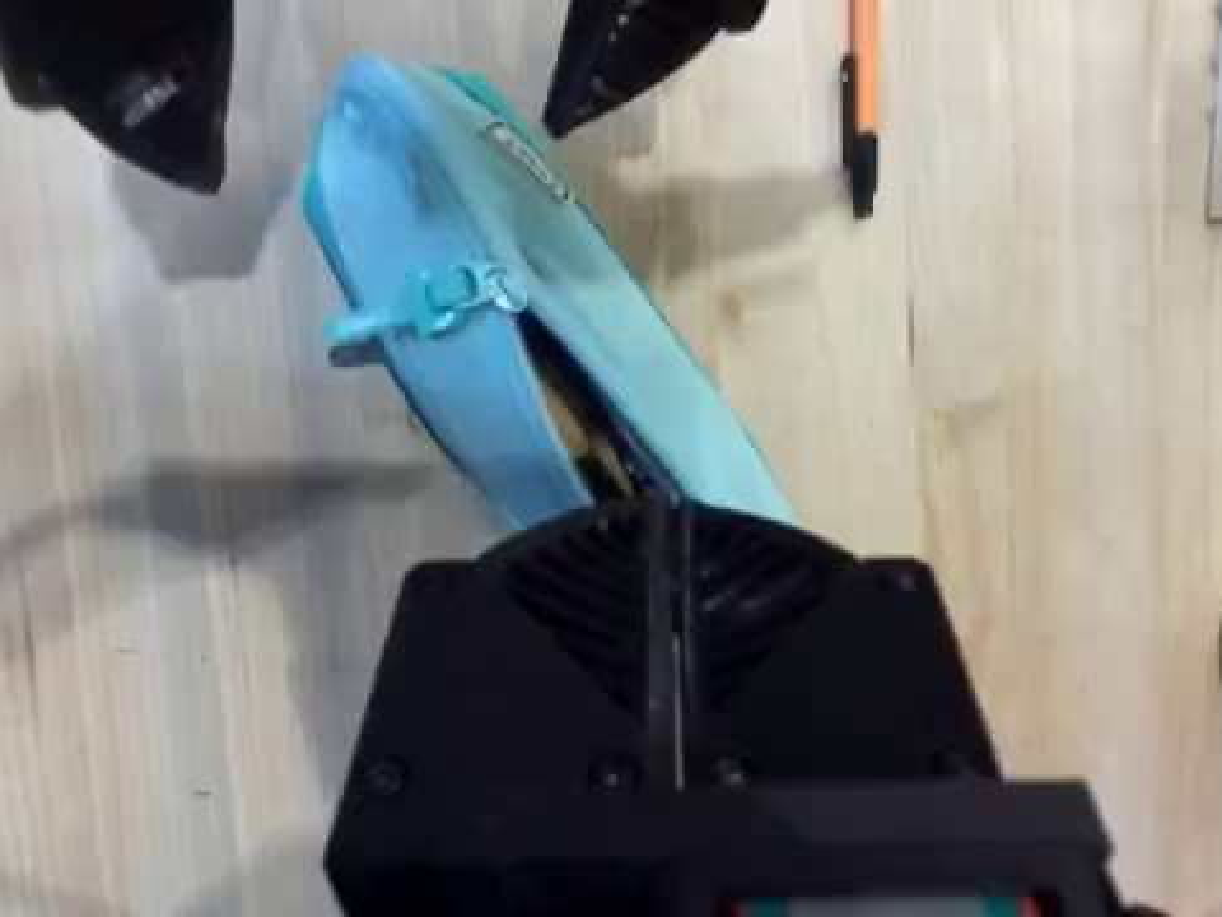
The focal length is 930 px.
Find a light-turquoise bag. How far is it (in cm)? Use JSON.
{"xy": [500, 304], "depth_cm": 24.6}
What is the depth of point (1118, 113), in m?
0.43
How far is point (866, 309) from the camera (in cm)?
39.1
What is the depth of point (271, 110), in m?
0.31
